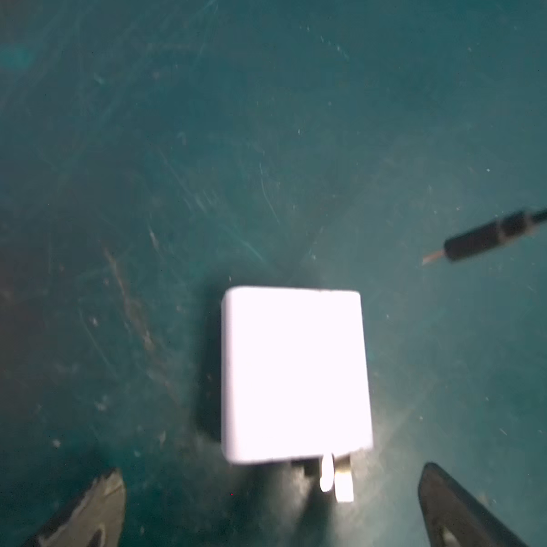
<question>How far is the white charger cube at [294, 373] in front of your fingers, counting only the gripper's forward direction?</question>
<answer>about 13 mm</answer>
